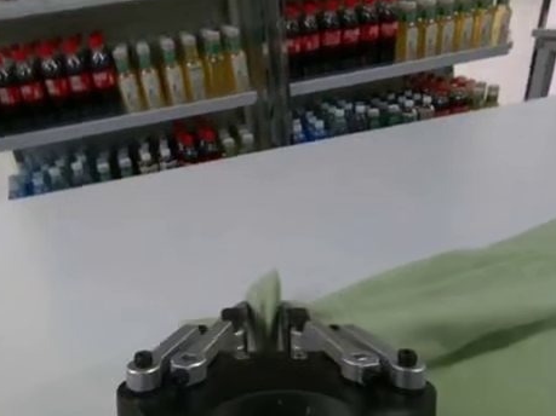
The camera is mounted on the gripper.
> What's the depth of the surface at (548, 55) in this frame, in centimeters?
Roughly 136.6 cm.
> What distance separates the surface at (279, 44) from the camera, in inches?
Roughly 46.6 in.
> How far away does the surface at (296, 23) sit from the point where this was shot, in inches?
Roughly 51.2 in.
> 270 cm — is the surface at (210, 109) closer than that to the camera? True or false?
True.
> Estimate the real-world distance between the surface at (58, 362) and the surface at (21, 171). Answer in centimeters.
Roughly 125.8 cm.
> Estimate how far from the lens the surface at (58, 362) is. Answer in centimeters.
Roughly 26.0 cm.
